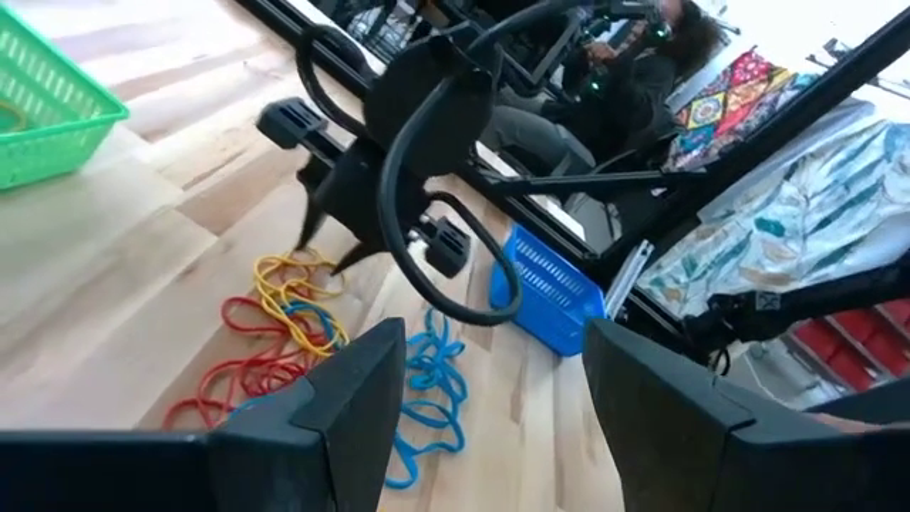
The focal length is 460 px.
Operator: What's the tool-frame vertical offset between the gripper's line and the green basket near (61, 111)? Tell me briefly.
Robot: Estimate: 1.7 inches up.
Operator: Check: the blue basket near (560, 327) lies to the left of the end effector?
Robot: no
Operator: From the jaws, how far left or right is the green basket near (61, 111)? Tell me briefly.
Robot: Roughly 10.9 inches left for the green basket near (61, 111).
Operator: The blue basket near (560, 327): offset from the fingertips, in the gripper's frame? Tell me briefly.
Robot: Shift 4.2 inches right, 7.8 inches down and 14.8 inches forward.
